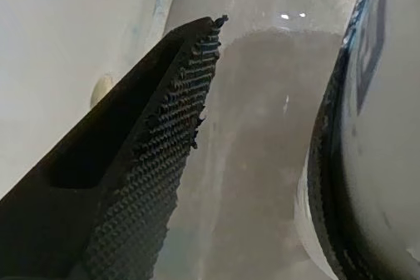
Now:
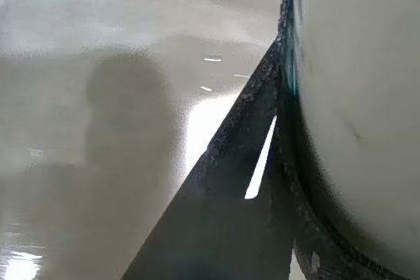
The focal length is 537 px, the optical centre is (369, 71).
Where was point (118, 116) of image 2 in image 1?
[294, 16]
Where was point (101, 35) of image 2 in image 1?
out of view
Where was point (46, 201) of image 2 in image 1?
[242, 84]
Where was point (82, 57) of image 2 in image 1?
out of view
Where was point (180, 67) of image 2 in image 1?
out of view
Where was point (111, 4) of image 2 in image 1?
out of view
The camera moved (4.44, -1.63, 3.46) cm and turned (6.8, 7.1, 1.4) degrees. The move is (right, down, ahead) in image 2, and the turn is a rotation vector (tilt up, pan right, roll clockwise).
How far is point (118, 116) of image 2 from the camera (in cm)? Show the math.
Same point in image 1: (294, 16)
Lens distortion: small
Without the rotation = (294, 16) rotated by (-6.8, -7.1, -1.4) degrees = (225, 82)
Disparity in x = 225 - 118 = 107 px
Pixels from centre = 225 - 369 = -144 px
Depth = (focal length * move right - pixels from centre * move ahead) / disparity = (537 * 4.44 - (-144) * 3.46) / 107 = (2384.28 - (-498.24)) / 107 = 2882.52 / 107 = 26.9 cm
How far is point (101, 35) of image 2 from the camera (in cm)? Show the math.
Same point in image 1: out of view, so can't triangulate
Estimated depth ~ 27.8 cm
